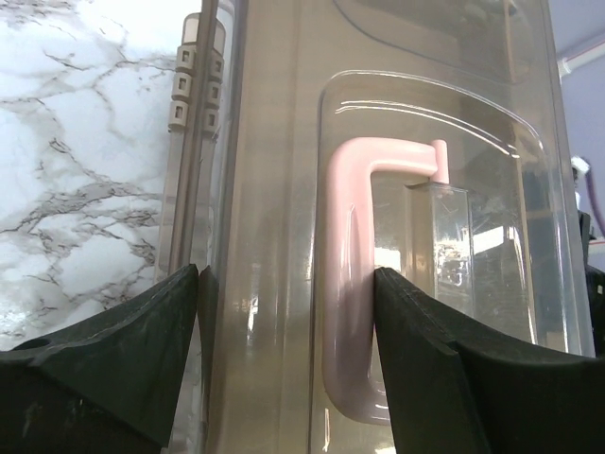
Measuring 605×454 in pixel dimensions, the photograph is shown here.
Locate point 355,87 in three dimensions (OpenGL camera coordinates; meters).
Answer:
(0.024, 0.068, -0.174)

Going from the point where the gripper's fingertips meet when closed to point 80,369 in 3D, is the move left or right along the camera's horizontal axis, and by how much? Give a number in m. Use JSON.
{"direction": "left", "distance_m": 0.036}

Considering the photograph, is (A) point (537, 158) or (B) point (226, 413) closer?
(B) point (226, 413)

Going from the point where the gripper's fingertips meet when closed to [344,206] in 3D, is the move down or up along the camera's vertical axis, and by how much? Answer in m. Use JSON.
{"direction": "up", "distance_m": 0.029}

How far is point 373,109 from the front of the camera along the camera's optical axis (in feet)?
0.574

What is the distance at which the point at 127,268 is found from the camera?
0.961 feet

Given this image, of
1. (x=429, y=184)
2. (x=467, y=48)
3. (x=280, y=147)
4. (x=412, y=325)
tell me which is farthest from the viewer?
(x=467, y=48)

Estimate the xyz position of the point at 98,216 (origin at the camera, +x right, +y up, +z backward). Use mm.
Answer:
(-161, 12, -287)

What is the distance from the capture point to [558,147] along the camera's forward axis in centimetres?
21.1

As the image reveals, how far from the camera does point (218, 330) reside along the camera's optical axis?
0.421 feet

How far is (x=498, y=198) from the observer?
0.196 metres

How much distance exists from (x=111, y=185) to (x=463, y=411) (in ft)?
0.990

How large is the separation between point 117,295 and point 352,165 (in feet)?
0.739

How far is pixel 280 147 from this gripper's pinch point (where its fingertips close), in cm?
5.3

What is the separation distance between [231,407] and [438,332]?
78 mm

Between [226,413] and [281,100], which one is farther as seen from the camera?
[281,100]

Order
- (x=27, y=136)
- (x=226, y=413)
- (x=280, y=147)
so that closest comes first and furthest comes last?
1. (x=226, y=413)
2. (x=280, y=147)
3. (x=27, y=136)

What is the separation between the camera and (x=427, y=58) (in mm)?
192

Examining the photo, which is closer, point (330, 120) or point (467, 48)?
point (330, 120)

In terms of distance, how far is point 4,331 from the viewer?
0.808ft

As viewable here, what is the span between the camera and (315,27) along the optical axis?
0.171m

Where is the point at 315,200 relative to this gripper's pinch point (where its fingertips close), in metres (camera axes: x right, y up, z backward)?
(0.011, 0.031, -0.002)

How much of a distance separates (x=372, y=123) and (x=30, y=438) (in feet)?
0.524

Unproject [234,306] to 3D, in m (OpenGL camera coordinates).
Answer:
(-0.025, -0.027, -0.131)

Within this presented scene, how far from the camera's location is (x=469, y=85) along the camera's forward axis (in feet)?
0.652

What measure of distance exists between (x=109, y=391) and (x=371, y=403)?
93 mm

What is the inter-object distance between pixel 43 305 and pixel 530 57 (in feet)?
1.186
